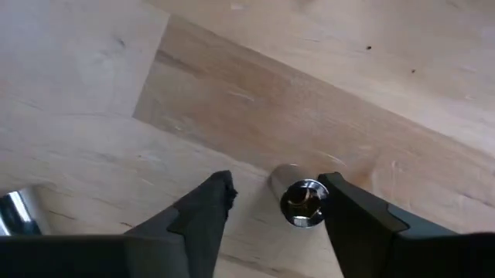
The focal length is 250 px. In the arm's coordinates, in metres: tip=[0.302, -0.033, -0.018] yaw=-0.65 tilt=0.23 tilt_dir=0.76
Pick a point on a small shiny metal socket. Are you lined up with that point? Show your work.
Small shiny metal socket: pixel (302, 203)
Where the gripper would land: (276, 182)
Offset right in the picture ≈ 0.005 m
Offset up in the picture ≈ 0.000 m
Picture right, in the arm's axes = (cos(yaw), sin(yaw)) = (cos(-0.65), sin(-0.65)) = (0.796, -0.605)
Picture up, in the arm's axes = (-sin(yaw), cos(yaw)) = (0.605, 0.796)
Move = offset right * picture right + offset up * picture up = 0.005 * (0.796, -0.605) + 0.000 * (0.605, 0.796) = (0.004, -0.003) m
Target = tip + move = (0.302, -0.033) + (0.004, -0.003) = (0.306, -0.036) m
Distance to move = sqrt(0.004^2 + (-0.003)^2) = 0.005 m
Lined up (within 0.02 m)? 0.005 < 0.02, so yes
